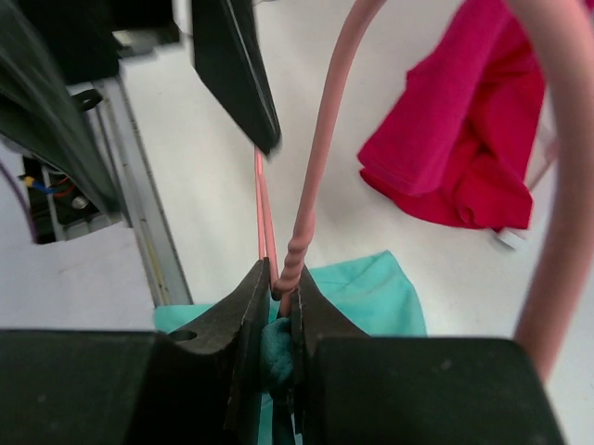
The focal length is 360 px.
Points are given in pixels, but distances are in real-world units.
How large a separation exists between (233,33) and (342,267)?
1.112 ft

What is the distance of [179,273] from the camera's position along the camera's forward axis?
450 millimetres

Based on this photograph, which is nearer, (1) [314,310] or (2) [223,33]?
(1) [314,310]

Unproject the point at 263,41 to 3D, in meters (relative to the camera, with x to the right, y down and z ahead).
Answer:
(-0.057, -0.312, 0.603)

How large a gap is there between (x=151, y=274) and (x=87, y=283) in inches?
3.05

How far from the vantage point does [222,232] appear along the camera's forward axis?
46.8 centimetres

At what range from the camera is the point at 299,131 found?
1.740 ft

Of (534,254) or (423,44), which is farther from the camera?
(423,44)

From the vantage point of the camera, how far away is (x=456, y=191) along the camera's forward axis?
456 mm

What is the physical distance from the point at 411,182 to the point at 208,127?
0.326 m

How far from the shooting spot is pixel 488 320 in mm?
423

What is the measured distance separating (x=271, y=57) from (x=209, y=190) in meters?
0.259

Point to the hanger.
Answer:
(311, 185)

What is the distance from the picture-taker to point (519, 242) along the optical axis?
1.419 ft

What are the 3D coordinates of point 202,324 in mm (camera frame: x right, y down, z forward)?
(-21, 22, 81)

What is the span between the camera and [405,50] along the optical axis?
59.3 cm

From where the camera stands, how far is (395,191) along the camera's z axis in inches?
18.81

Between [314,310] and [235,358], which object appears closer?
[235,358]
